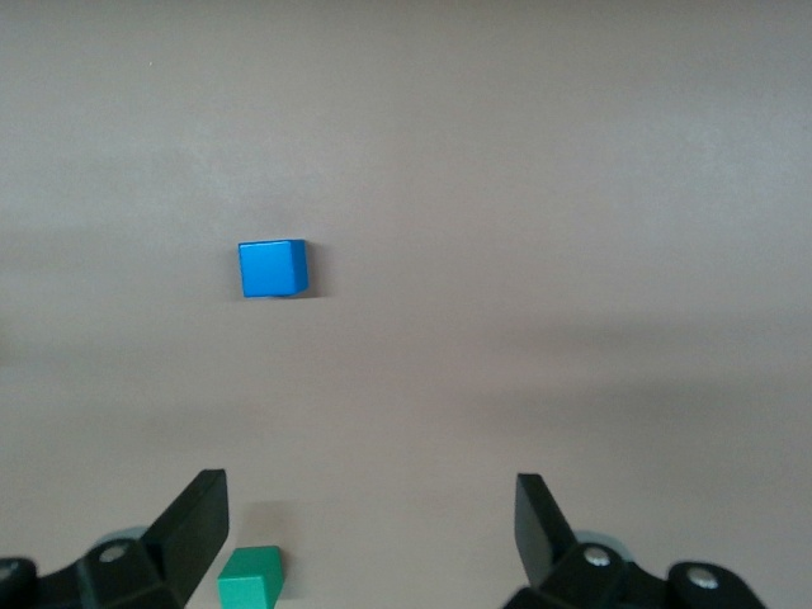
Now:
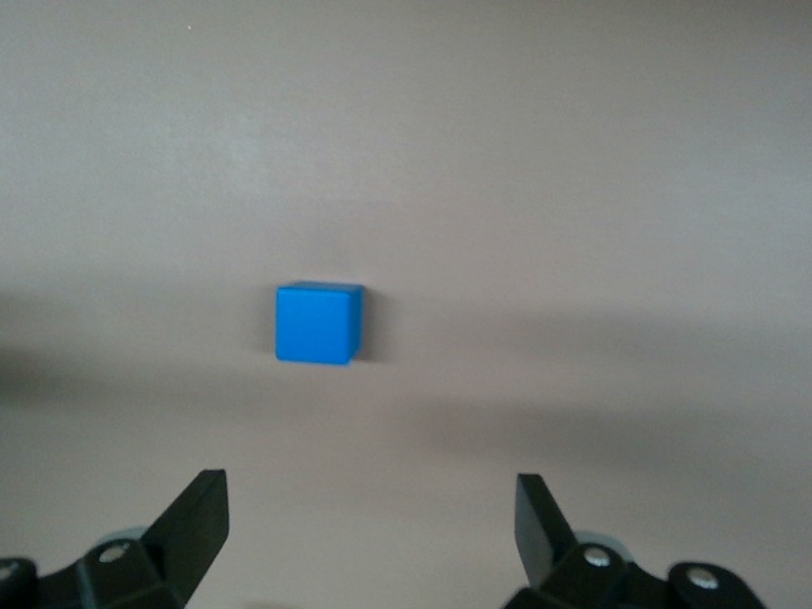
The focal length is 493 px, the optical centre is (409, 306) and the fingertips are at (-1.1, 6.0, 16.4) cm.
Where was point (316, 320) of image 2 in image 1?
[270, 263]
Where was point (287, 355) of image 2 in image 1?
[252, 293]
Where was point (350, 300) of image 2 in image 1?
[295, 246]
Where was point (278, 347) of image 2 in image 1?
[244, 286]
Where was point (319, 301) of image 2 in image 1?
[270, 248]
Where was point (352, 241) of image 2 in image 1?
[293, 207]
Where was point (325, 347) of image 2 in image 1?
[279, 282]
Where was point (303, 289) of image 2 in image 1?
[258, 242]
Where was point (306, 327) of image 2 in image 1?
[263, 270]
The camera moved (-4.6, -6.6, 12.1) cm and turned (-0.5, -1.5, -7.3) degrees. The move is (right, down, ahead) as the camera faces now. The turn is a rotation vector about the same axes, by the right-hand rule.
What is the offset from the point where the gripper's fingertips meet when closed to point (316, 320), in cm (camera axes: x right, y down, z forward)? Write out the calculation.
Same point in image 1: (270, 263)
Lens distortion: small
Without the rotation = (270, 263) rotated by (0.5, 1.5, 7.3) degrees = (290, 243)
Parallax in y = 243 - 320 = -77 px
Pixels from centre = 243 - 306 = -63 px
Depth = (focal length · move down - pixels from centre · move ahead) / parallax = (493 · (-6.6) - (-63) · 12.1) / (-77) = (-3253.8 - (-762.3)) / (-77) = -2491.5 / (-77) = 32.4 cm
Right of the camera = (x - centre x) · depth / focal length = (316 - 409) · 32.4 / 493 = -6.1 cm
Down from the camera = (y - centre y) · depth / focal length = (320 - 306) · 32.4 / 493 = 0.9 cm
From the fingertips = (right, down, depth) - fingertips = (-6.1, 0.9, 32.4) - (-1.1, 6.0, 16.4) = (-5.0, -5.1, 16.0) cm
Would the fingertips close on that exact spot? no
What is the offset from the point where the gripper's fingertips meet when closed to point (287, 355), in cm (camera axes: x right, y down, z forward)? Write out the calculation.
Same point in image 1: (252, 293)
Lens distortion: small
Without the rotation = (252, 293) rotated by (0.5, 1.5, 7.3) degrees = (269, 270)
Parallax in y = 270 - 355 = -85 px
Pixels from centre = 270 - 306 = -36 px
Depth = (focal length · move down - pixels from centre · move ahead) / parallax = (493 · (-6.6) - (-36) · 12.1) / (-85) = (-3253.8 - (-435.6)) / (-85) = -2818.2 / (-85) = 33.2 cm
Right of the camera = (x - centre x) · depth / focal length = (287 - 409) · 33.2 / 493 = -8.2 cm
Down from the camera = (y - centre y) · depth / focal length = (355 - 306) · 33.2 / 493 = 3.3 cm
From the fingertips = (right, down, depth) - fingertips = (-8.2, 3.3, 33.2) - (-1.1, 6.0, 16.4) = (-7.1, -2.7, 16.8) cm
Would the fingertips close on that exact spot? no
